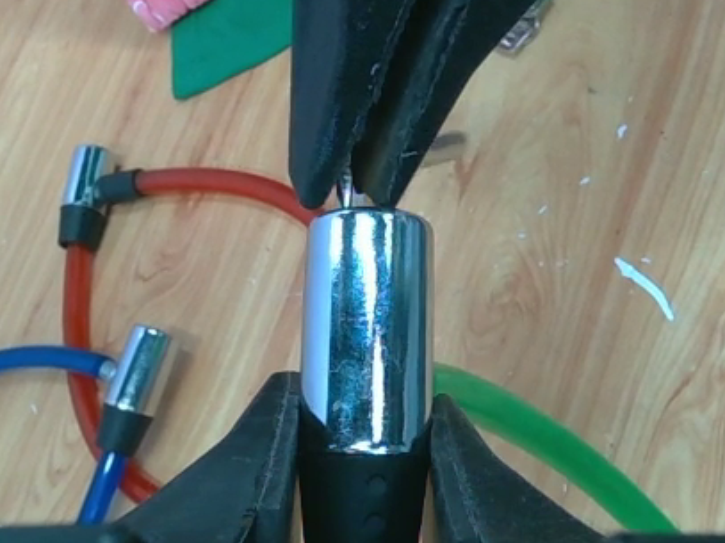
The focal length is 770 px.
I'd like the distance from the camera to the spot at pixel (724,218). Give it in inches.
11.5 in
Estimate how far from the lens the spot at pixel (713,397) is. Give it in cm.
26.8 cm
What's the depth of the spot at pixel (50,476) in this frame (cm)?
40.0 cm
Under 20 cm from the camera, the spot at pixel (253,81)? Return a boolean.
false
